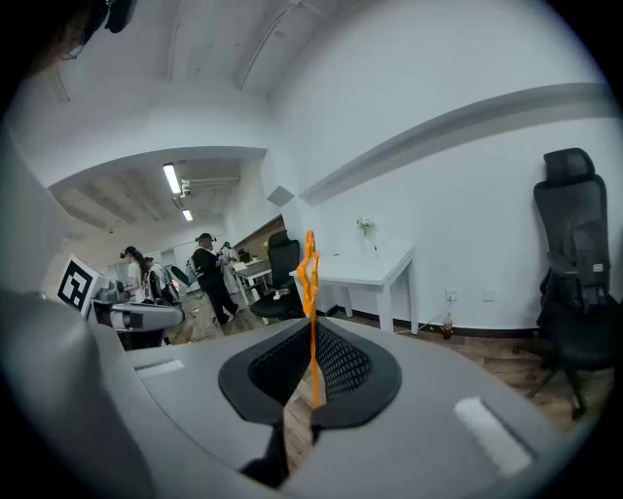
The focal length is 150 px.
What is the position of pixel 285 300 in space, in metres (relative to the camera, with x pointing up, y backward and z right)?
(-0.555, -1.435, -0.278)

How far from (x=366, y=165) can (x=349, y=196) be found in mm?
294

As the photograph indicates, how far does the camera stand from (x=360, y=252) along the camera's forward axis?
3.979ft

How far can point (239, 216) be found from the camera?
3.597 meters

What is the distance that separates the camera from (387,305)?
2.066 feet

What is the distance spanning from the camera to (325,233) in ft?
5.113

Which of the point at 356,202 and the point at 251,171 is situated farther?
the point at 251,171

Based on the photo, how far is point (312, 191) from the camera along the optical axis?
1.502 m

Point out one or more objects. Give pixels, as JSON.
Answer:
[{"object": "orange star stick", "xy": [309, 266]}]

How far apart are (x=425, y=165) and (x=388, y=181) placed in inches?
10.88

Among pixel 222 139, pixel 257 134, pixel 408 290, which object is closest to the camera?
pixel 408 290

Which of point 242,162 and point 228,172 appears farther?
point 228,172

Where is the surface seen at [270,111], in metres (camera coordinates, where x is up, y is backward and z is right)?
(1.798, -1.518, -0.572)

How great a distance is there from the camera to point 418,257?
0.916 m

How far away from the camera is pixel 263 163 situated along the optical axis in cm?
159.8

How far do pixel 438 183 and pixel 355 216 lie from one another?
67.7 cm

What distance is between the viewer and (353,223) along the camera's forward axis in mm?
1261

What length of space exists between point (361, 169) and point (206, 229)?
575.2 centimetres
